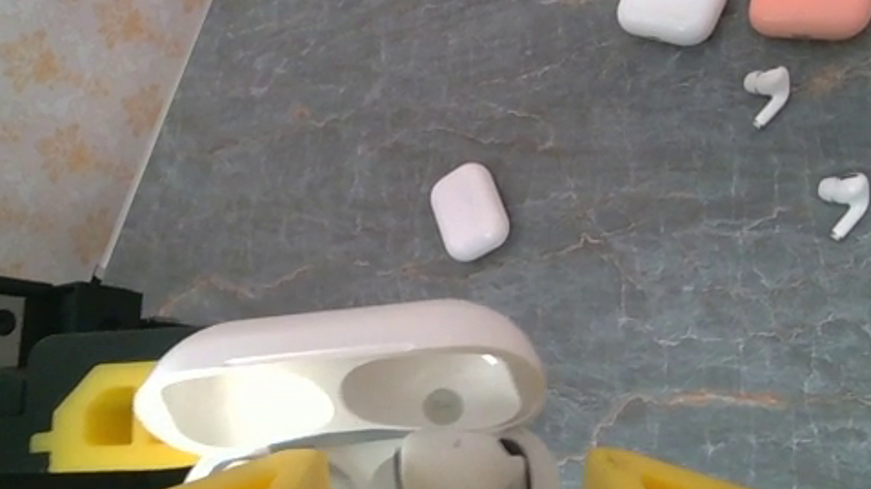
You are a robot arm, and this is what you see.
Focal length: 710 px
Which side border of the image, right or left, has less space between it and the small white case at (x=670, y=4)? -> right
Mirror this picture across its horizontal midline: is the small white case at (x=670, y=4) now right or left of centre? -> right
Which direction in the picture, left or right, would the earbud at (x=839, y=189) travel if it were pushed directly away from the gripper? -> right
